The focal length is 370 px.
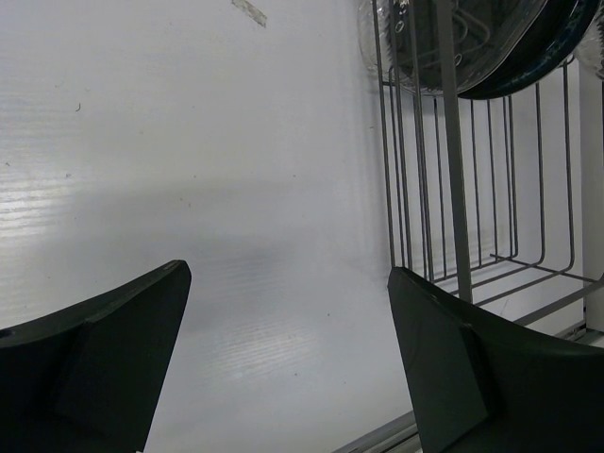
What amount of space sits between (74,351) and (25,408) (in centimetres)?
1.4

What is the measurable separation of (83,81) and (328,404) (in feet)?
1.03

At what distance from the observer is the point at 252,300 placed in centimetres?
29.2

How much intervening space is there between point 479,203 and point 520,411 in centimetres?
42.0

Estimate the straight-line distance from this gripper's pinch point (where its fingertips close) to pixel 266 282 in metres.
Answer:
0.15

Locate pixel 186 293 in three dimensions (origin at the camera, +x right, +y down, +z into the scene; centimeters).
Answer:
(-4.7, 2.6, 14.9)

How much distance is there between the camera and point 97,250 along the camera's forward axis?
235 millimetres

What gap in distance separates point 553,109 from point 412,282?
0.56m

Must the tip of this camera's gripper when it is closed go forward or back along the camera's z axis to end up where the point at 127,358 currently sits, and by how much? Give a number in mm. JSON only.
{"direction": "back", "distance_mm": 50}

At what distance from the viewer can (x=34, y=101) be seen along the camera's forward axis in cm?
21.5

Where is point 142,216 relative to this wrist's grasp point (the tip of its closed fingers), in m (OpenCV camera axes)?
(-0.100, -0.026, 0.098)

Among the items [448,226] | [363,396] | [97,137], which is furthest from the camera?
[448,226]

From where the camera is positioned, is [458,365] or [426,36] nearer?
[458,365]

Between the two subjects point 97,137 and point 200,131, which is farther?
point 200,131

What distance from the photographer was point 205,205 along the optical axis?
0.27m

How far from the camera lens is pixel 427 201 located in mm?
381

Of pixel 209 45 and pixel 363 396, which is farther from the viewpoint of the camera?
pixel 363 396

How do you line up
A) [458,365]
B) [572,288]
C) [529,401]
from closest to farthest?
1. [529,401]
2. [458,365]
3. [572,288]

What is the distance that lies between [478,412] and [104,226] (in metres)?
0.23

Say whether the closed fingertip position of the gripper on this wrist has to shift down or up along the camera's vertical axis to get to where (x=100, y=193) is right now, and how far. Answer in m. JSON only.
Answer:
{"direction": "up", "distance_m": 0.040}

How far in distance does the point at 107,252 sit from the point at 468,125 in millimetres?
391

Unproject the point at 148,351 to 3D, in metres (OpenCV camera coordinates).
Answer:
(-0.047, 0.037, 0.113)

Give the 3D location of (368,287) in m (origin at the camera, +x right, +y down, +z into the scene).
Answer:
(0.064, 0.055, 0.355)

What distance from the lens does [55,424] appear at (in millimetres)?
72

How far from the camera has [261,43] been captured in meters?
0.29

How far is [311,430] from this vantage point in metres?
0.33

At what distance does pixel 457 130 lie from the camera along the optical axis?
244 mm
